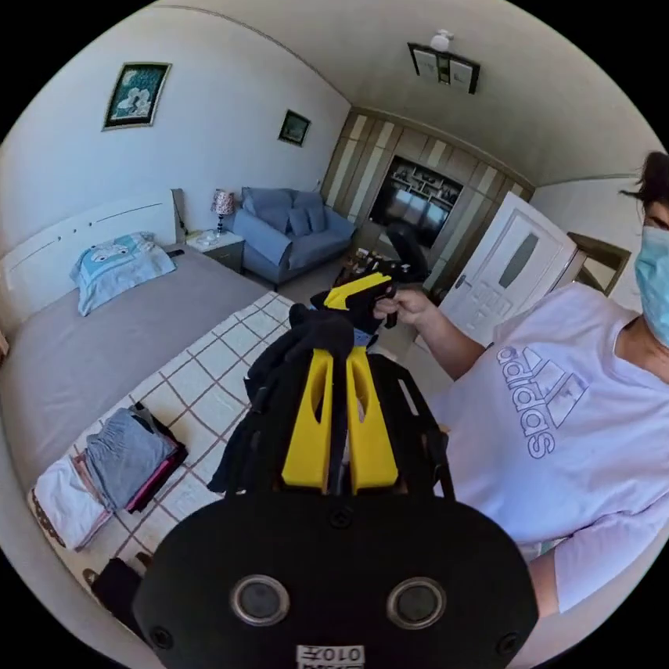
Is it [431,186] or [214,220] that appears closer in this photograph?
[214,220]

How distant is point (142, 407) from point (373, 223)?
426.1cm

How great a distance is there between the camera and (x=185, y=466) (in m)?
0.555

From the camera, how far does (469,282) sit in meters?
2.053

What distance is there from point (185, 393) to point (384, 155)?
4.398 metres

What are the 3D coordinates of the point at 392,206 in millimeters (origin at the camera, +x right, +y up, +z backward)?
(1083, 2404, -3686)

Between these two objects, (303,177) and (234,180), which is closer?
(234,180)

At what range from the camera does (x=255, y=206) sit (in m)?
2.211

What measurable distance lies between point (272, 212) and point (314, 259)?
0.811 metres

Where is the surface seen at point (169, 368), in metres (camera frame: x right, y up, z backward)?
(-0.743, -0.140, -0.816)

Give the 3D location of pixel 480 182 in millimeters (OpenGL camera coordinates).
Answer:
(2490, 2638, -2753)

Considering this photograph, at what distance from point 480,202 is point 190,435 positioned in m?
4.662

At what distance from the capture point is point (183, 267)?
1.436 m

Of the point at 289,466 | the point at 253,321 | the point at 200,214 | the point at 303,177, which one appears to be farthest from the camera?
the point at 303,177

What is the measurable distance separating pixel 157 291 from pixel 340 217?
3.341 meters

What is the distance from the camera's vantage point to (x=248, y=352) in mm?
1032

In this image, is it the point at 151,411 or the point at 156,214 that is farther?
the point at 156,214

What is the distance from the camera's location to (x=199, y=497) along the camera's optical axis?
1.654 feet

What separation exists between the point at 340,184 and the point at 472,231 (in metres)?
2.523

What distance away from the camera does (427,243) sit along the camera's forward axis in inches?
149.01

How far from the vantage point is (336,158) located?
331.6 centimetres

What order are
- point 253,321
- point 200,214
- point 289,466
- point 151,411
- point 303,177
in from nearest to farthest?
point 289,466, point 151,411, point 253,321, point 200,214, point 303,177

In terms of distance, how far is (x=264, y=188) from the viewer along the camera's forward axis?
2379mm
